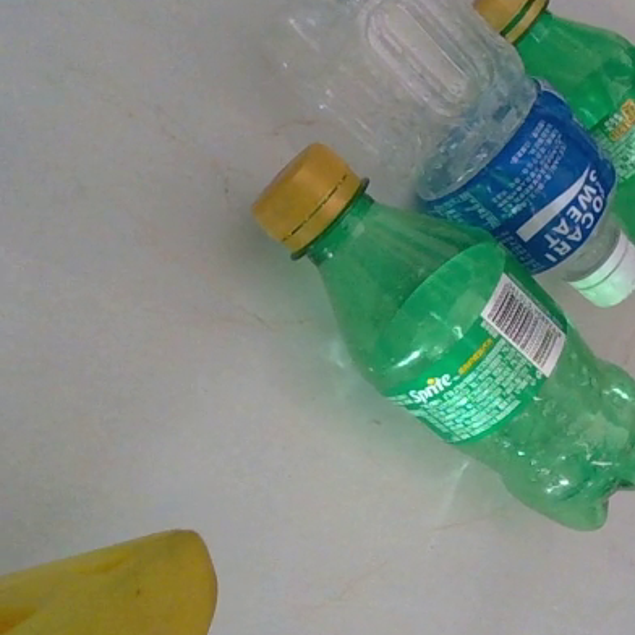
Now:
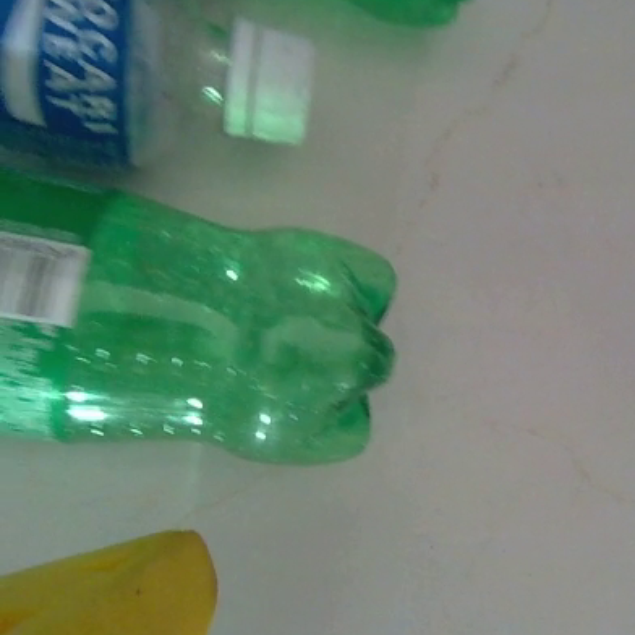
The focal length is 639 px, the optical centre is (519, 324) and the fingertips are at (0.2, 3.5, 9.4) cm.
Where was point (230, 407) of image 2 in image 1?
[555, 464]
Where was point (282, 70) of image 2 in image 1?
[632, 267]
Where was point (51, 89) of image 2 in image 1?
[552, 231]
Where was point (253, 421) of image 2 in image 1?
[557, 479]
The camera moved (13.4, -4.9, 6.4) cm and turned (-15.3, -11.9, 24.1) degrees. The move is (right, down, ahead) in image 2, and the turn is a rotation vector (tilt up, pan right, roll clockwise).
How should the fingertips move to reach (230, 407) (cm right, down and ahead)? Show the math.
Same point in image 1: (555, 464)
Lens distortion: small
Without the rotation = (555, 464) rotated by (15.3, 11.9, -24.1) degrees = (707, 242)
Disparity in x = 707 - 230 = 477 px
Pixels from centre = 707 - 519 = 188 px
Depth = (focal length * move right - pixels from centre * move ahead) / disparity = (639 * 13.4 - 188 * 6.4) / 477 = (8562.6 - 1203.2) / 477 = 7359.4 / 477 = 15.4 cm
Right of the camera = (x - centre x) * depth / focal length = (230 - 519) * 15.4 / 639 = -7.0 cm
Down from the camera = (y - centre y) * depth / focal length = (407 - 324) * 15.4 / 639 = 2.0 cm
From the fingertips = (right, down, depth) - fingertips = (-7.0, 2.0, 15.4) - (0.2, 3.5, 9.4) = (-7.2, -1.5, 6.0) cm
Would closing now pinch that exact spot? no
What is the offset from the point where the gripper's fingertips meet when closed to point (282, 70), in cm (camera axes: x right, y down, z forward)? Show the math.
Same point in image 1: (632, 267)
Lens distortion: small
Without the rotation = (632, 267) rotated by (15.3, 11.9, -24.1) degrees = (710, 4)
Disparity in x = 710 - 282 = 428 px
Pixels from centre = 710 - 519 = 191 px
Depth = (focal length * move right - pixels from centre * move ahead) / disparity = (639 * 13.4 - 191 * 6.4) / 428 = (8562.6 - 1222.4) / 428 = 7340.2 / 428 = 17.1 cm
Right of the camera = (x - centre x) * depth / focal length = (282 - 519) * 17.1 / 639 = -6.3 cm
Down from the camera = (y - centre y) * depth / focal length = (70 - 324) * 17.1 / 639 = -6.8 cm
From the fingertips = (right, down, depth) - fingertips = (-6.3, -6.8, 17.1) - (0.2, 3.5, 9.4) = (-6.5, -10.3, 7.7) cm
Would closing now pinch that exact spot? no
